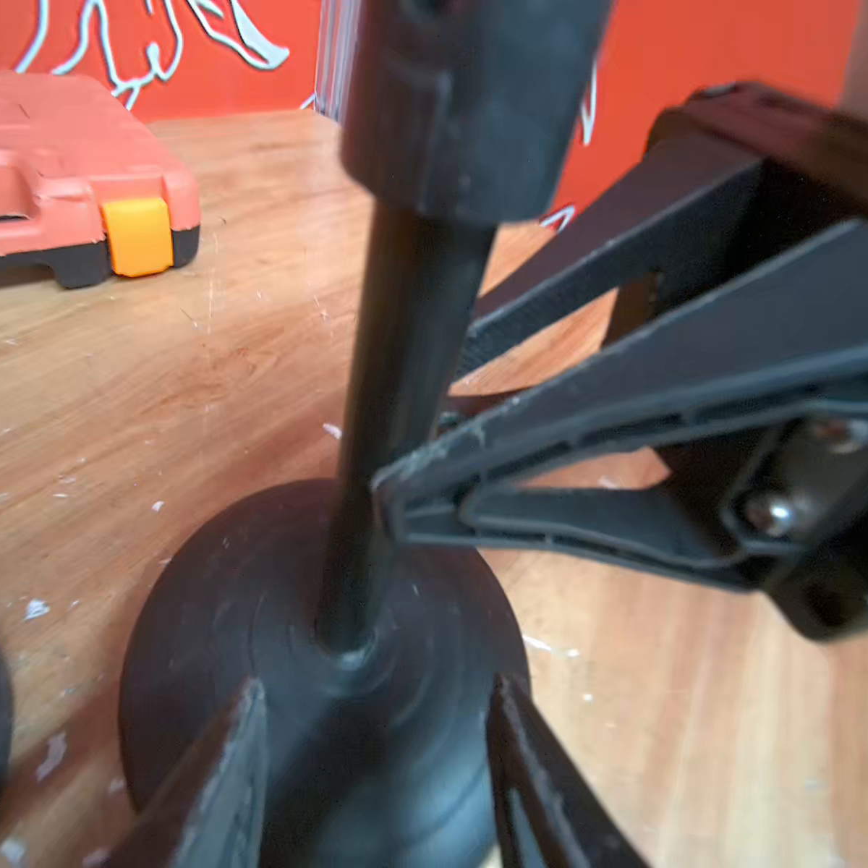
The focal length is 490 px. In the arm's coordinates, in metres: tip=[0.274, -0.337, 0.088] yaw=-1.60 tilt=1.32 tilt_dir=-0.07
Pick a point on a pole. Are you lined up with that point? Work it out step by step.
Pole: at (402, 361)
Spot straight below the gripper: (349, 750)
Gap right in the picture ≈ -0.008 m (measured parallel to the ground, though from here the point appears right of the landing spot)
Gap up in the picture ≈ 0.018 m
Picture right, in the arm's axes = (cos(yaw), sin(yaw)) = (cos(-1.60), sin(-1.60)) = (-0.029, -1.000)
Picture up, in the arm's axes = (-sin(yaw), cos(yaw)) = (1.000, -0.029)
Move = gap right · picture right + gap up · picture up = -0.008 · (-0.029, -1.000) + 0.018 · (1.000, -0.029) = (0.018, 0.007) m
Target = tip + move = (0.274, -0.337) + (0.018, 0.007) = (0.292, -0.330) m
Distance to move = √(0.018² + 0.007²) = 0.019 m
Lined up (within 0.02 m)? 0.019 < 0.02, so yes
